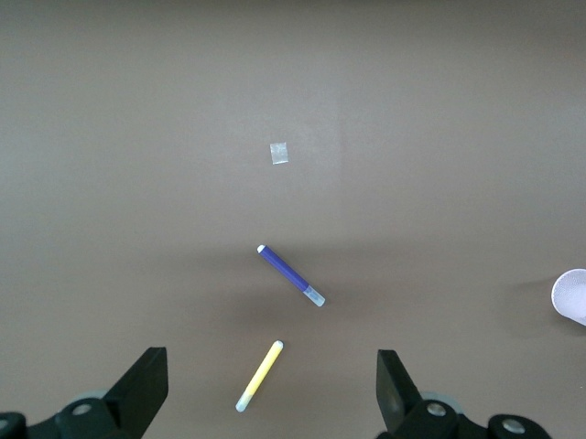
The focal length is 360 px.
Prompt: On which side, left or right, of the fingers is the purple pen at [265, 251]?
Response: left

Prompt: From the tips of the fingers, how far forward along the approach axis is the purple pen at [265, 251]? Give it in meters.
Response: 0.374

